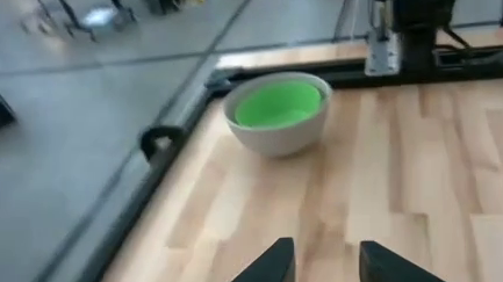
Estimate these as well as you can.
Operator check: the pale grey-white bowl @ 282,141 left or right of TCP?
left

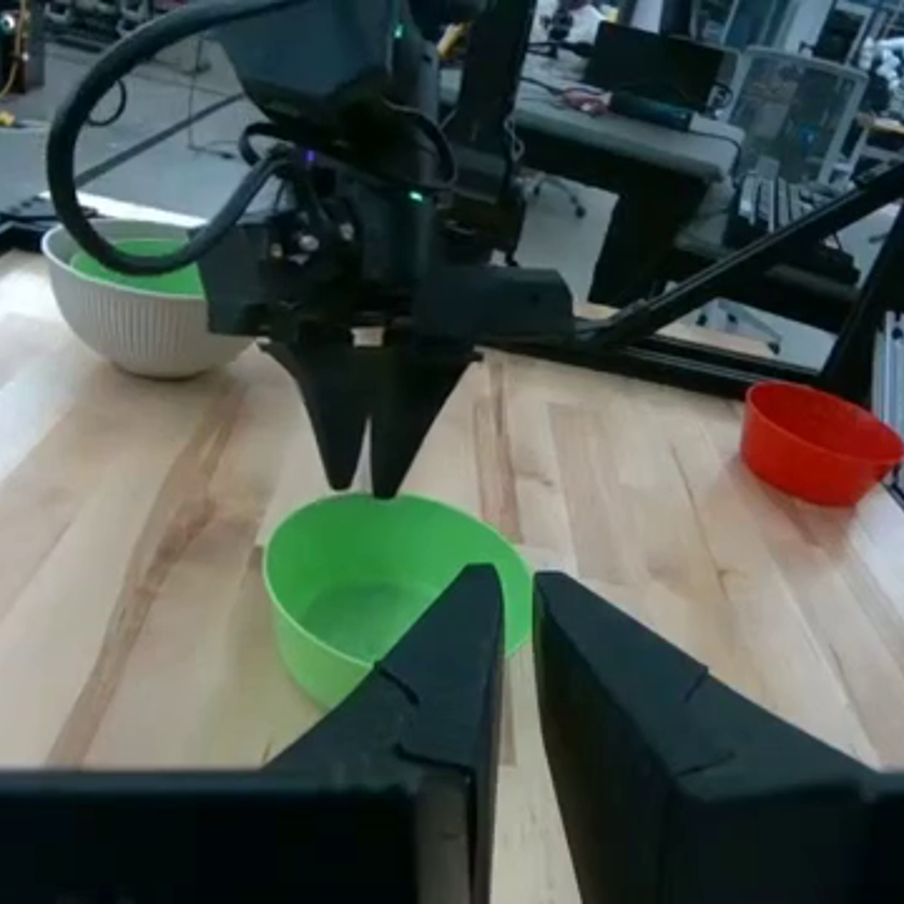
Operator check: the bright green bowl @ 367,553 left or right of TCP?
left

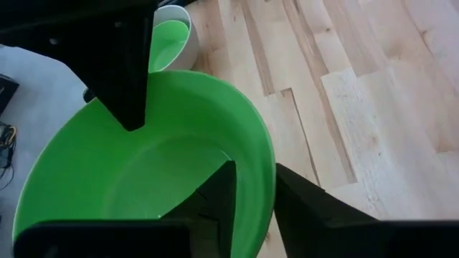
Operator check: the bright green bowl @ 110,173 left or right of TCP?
left

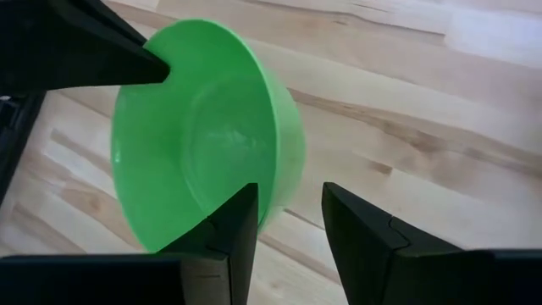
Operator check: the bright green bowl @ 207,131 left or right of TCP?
left

